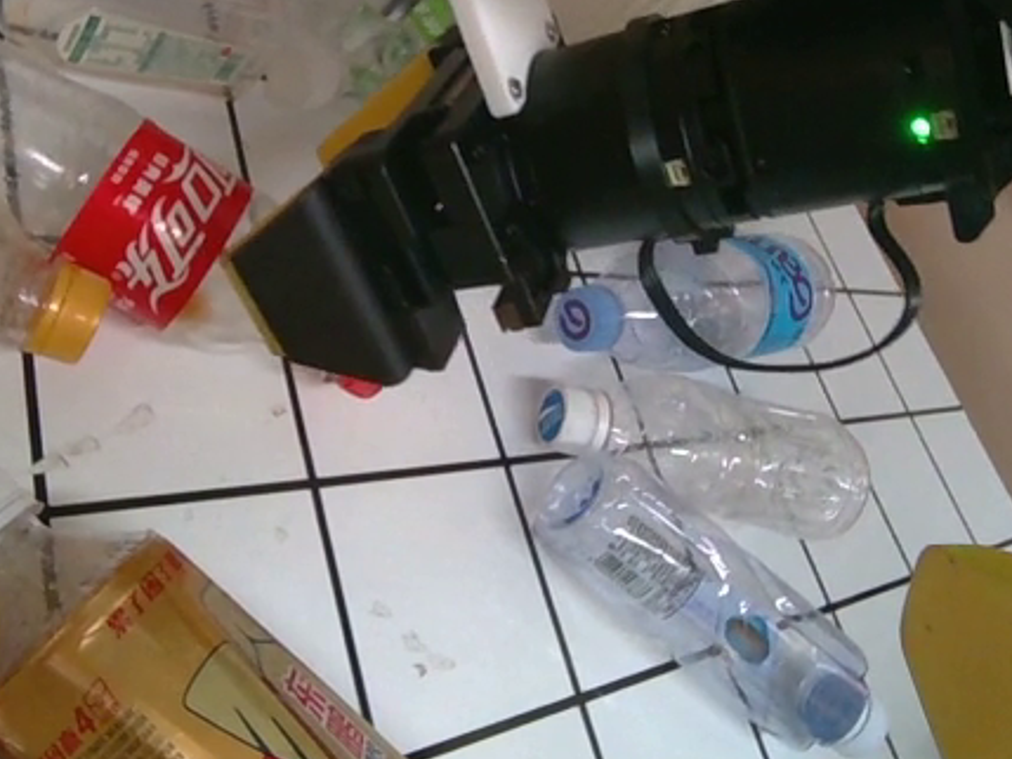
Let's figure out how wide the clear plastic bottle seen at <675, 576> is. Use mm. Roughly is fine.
53 mm
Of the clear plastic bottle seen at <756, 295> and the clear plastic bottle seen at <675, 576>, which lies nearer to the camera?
the clear plastic bottle seen at <675, 576>
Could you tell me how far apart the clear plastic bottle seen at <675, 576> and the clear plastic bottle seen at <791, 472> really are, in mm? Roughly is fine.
177 mm
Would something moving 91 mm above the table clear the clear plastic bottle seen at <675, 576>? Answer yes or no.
yes
